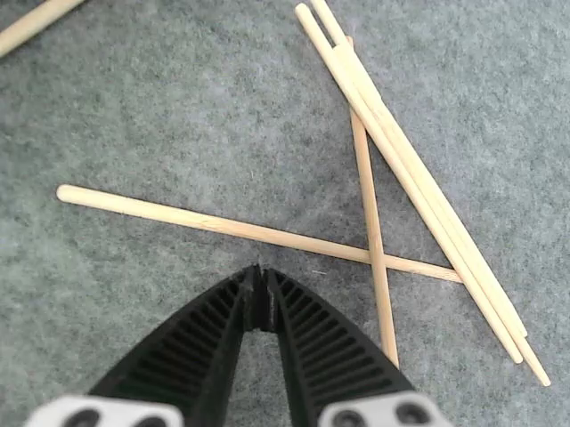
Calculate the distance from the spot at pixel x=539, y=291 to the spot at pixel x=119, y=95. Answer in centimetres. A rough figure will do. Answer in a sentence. The distance of the spot at pixel x=539, y=291 from the spot at pixel x=119, y=95 is about 22 centimetres.
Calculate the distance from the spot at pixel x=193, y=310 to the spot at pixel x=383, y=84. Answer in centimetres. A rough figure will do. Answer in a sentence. The distance of the spot at pixel x=193, y=310 from the spot at pixel x=383, y=84 is about 14 centimetres.
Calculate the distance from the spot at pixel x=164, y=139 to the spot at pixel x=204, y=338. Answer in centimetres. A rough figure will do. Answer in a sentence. The distance of the spot at pixel x=164, y=139 from the spot at pixel x=204, y=338 is about 8 centimetres.
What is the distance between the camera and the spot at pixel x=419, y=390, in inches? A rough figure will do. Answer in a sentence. The camera is separated from the spot at pixel x=419, y=390 by 7 inches.
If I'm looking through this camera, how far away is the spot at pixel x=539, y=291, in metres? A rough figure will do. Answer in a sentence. The spot at pixel x=539, y=291 appears at a camera distance of 0.21 metres.
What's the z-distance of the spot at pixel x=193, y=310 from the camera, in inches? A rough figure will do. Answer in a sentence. The camera sees the spot at pixel x=193, y=310 at a depth of 4 inches.
